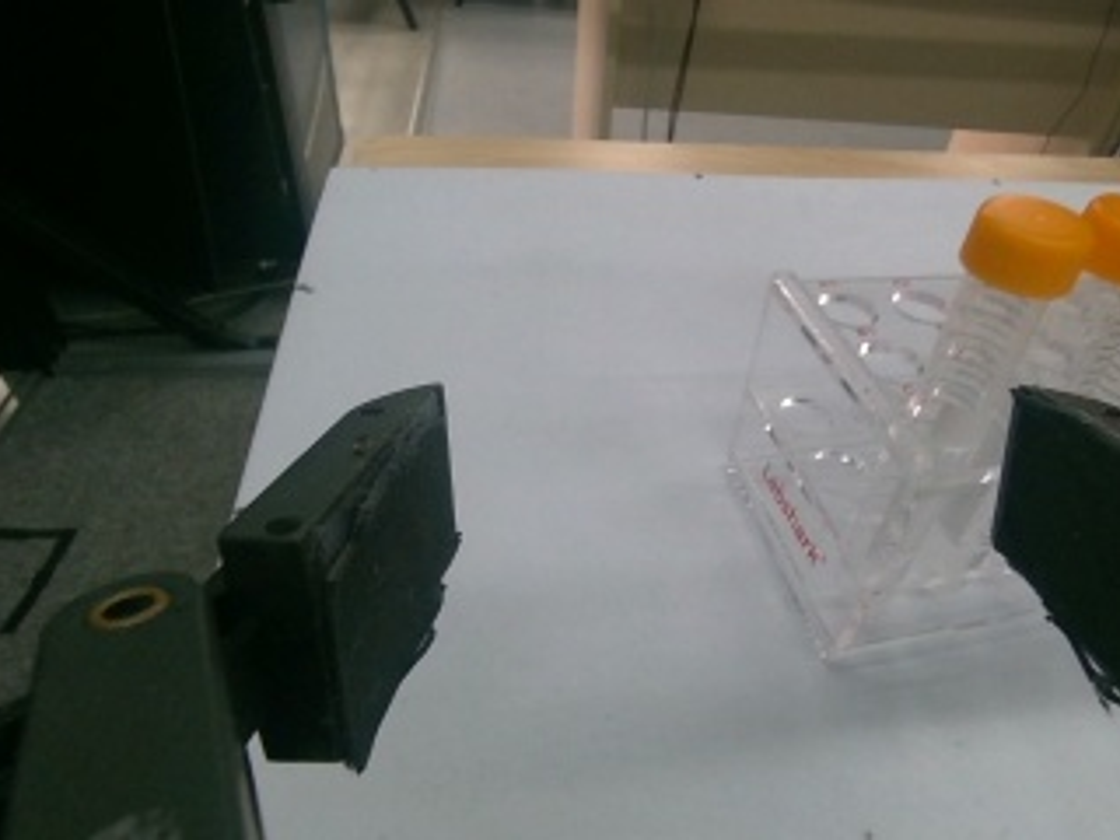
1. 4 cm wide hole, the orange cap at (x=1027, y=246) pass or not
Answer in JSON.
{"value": true}
